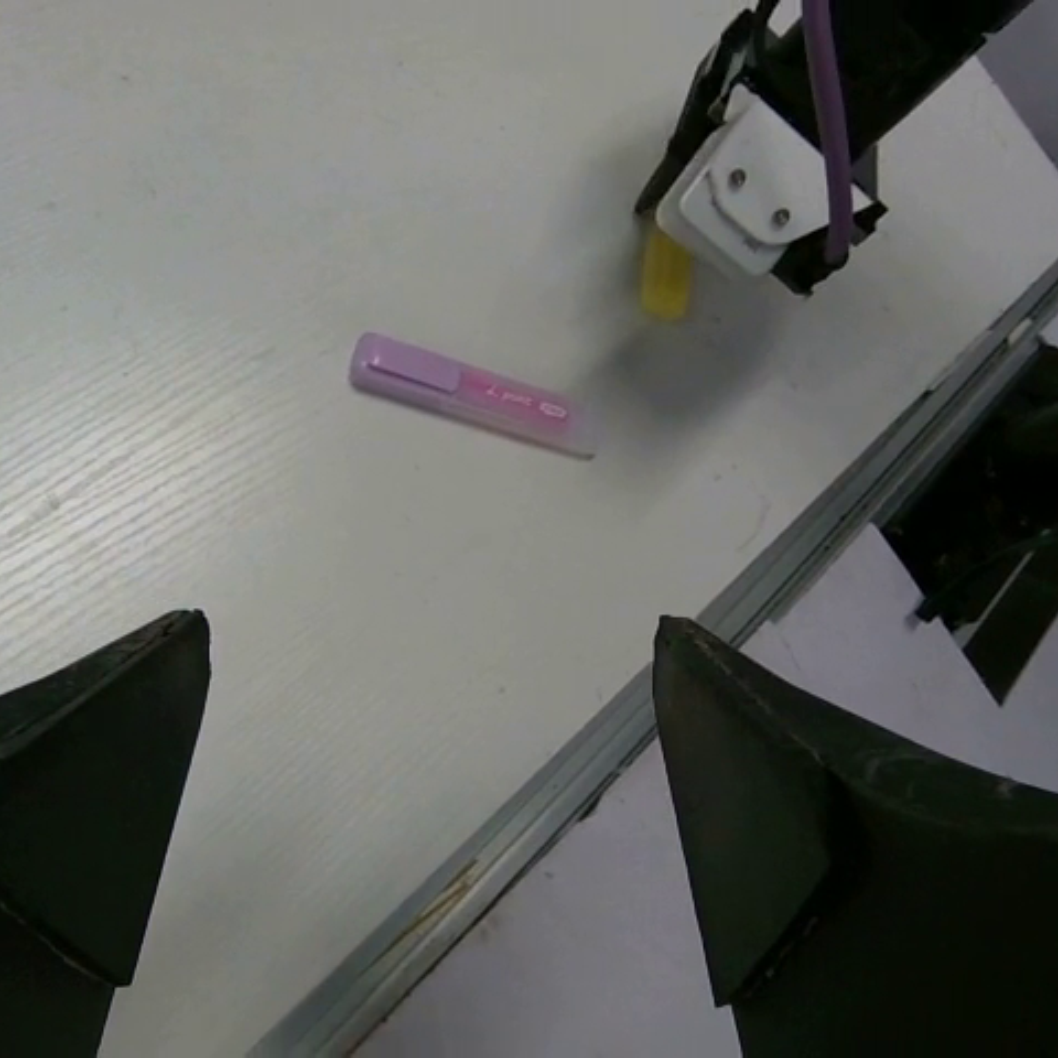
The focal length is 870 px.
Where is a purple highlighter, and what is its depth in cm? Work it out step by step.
Location: (393, 369)
Edge pixels: (352, 356), (594, 432)
Apparent size = √((594 − 352)² + (432 − 356)²) = 254 px
Actual size ≈ 11.5 cm
Depth = focal length × actual size ÷ apparent size = 870 × 11.5 ÷ 254 = 39.4 cm
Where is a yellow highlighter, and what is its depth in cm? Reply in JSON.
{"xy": [666, 265], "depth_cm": 42.8}
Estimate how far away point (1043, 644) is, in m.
0.480
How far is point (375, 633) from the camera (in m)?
0.351
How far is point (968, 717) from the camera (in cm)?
44.7
